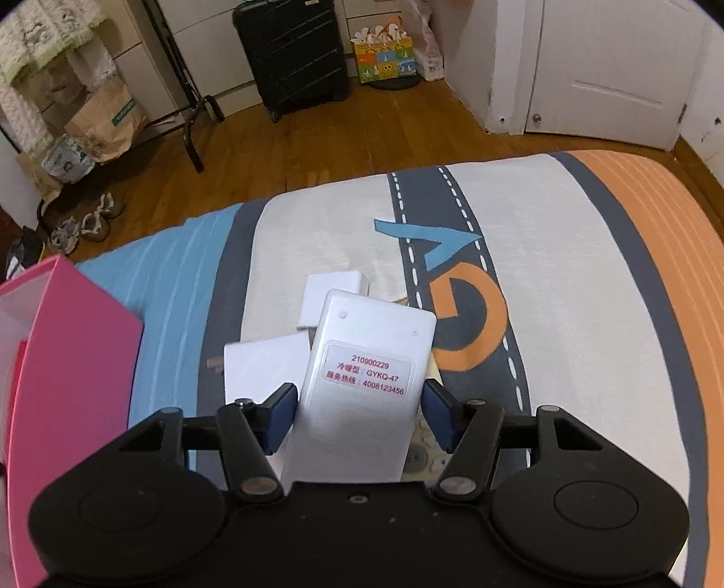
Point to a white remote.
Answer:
(362, 385)

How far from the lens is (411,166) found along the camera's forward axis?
0.944 metres

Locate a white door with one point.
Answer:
[602, 68]

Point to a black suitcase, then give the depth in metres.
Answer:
(294,49), 0.944 metres

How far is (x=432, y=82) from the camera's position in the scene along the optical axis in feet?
3.963

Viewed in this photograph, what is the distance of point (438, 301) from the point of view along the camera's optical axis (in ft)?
0.702

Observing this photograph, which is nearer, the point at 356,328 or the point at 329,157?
the point at 356,328

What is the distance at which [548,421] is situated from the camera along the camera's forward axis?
0.078 metres

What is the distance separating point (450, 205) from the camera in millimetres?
257

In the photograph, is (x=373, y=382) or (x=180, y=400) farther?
(x=180, y=400)

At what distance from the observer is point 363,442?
120 millimetres

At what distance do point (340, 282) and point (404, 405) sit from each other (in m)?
0.119

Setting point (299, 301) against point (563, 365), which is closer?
point (563, 365)

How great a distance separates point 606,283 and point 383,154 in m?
0.933

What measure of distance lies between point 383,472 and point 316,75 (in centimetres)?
137.6

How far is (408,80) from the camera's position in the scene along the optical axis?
47.18 inches

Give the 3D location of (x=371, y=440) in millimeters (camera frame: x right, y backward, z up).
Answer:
(5, -120, -48)

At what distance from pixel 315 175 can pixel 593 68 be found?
1.032 metres

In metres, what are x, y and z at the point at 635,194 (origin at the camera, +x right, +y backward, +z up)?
(0.277, -0.237, 0.118)

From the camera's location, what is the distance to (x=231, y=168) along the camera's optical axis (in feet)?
3.546
